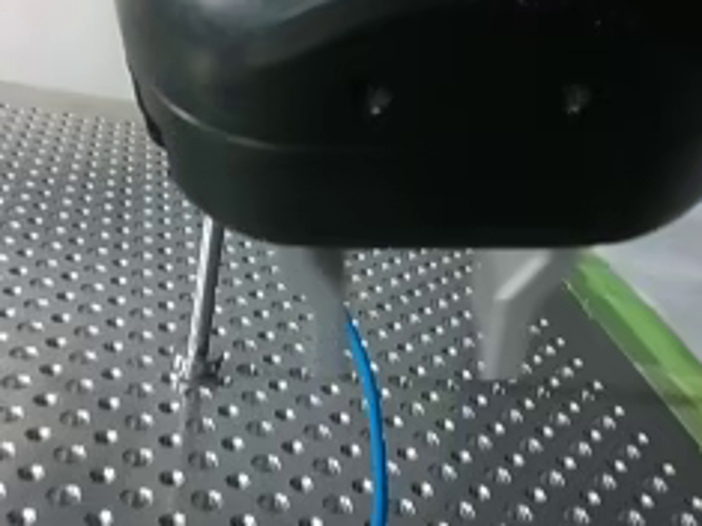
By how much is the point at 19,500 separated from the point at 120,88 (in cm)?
92.9

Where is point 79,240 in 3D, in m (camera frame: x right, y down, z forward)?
(-0.127, -0.010, 0.424)

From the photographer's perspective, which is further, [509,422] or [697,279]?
[697,279]

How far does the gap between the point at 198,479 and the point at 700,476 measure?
18.5 centimetres

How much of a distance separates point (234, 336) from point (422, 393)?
79 millimetres

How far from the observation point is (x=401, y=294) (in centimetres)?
43.9

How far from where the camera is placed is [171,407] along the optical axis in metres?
0.31

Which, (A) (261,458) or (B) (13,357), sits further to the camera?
(B) (13,357)

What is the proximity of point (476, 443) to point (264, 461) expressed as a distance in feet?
0.27

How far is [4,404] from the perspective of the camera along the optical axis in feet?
0.95

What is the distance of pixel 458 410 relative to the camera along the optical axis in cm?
34.2

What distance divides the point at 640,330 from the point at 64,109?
1.326 feet

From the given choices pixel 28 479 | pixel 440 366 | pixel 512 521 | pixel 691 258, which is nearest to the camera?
pixel 28 479

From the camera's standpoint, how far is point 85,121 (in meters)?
0.61

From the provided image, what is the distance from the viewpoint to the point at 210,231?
31.0 centimetres

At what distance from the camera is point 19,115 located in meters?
0.59

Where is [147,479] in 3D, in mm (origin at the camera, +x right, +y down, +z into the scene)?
(-60, 64, 266)

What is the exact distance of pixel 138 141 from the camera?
1.937 feet

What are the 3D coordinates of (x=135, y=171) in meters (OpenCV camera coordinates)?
(-0.125, -0.053, 0.533)

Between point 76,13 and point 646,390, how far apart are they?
2.922ft

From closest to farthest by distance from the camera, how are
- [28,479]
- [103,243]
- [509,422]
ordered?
1. [28,479]
2. [509,422]
3. [103,243]

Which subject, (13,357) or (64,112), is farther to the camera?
(64,112)

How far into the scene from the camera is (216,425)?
30.0 centimetres
